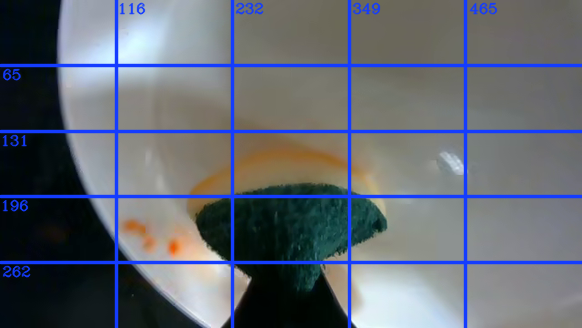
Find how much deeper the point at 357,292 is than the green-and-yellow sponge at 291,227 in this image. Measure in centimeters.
~5.3 centimetres
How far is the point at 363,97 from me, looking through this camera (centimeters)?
~10.5 centimetres
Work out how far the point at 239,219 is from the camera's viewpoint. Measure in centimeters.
~7.7 centimetres
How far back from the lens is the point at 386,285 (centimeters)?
~12.7 centimetres
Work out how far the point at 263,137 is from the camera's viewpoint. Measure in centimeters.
~10.9 centimetres
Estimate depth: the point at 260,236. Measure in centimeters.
~7.4 centimetres
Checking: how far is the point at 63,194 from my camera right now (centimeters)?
~12.5 centimetres
